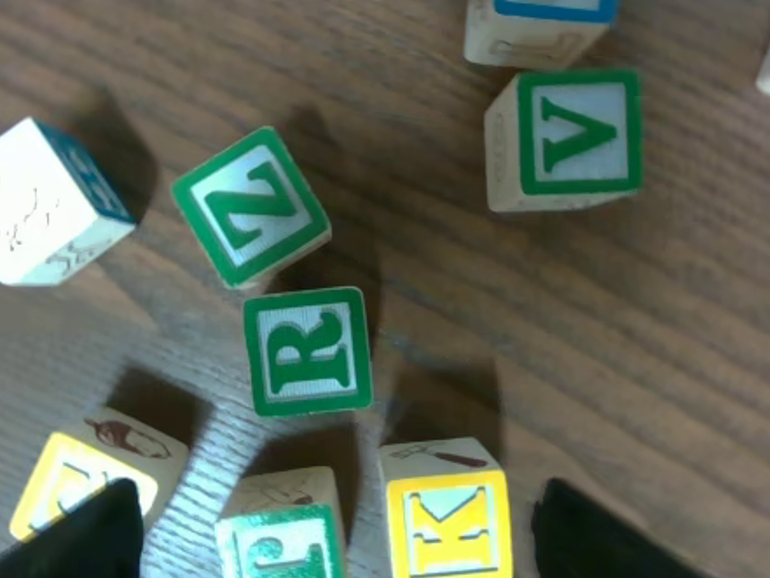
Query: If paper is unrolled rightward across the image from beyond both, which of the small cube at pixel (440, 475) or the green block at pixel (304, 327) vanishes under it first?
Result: the green block
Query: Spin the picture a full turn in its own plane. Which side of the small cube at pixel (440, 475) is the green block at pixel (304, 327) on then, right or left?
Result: left
